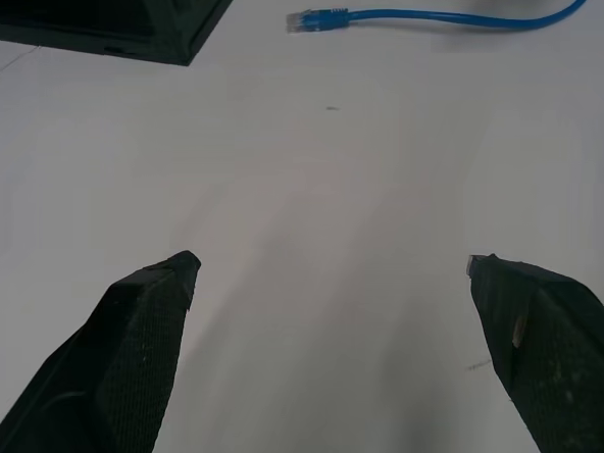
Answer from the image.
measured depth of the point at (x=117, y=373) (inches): 2.4
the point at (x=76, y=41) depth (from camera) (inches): 11.2
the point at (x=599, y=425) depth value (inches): 2.3
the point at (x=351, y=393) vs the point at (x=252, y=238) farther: point at (x=252, y=238)
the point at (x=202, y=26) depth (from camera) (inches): 10.6
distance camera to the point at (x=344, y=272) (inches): 7.0
